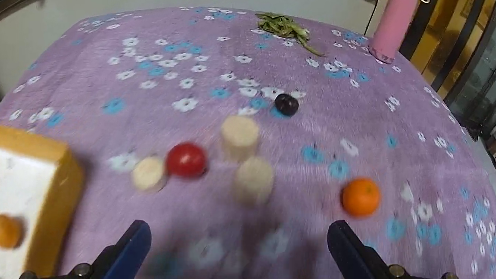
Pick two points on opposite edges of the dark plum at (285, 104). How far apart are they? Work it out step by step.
True size ≈ 2.7 cm
Endpoints: (275, 98), (297, 111)
Size in the image = √((297 − 275)² + (111 − 98)²) = 26 px
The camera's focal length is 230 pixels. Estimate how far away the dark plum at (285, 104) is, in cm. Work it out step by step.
Depth = focal length × true size ÷ size in the image = 230 × 2.7 ÷ 26 = 23.9 cm
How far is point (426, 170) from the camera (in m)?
0.22
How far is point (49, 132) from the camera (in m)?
0.19
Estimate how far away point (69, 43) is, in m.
0.31
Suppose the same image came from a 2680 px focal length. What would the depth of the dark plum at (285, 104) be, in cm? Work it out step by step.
Depth = focal length × true size ÷ size in the image = 2680 × 2.7 ÷ 26 = 278.3 cm
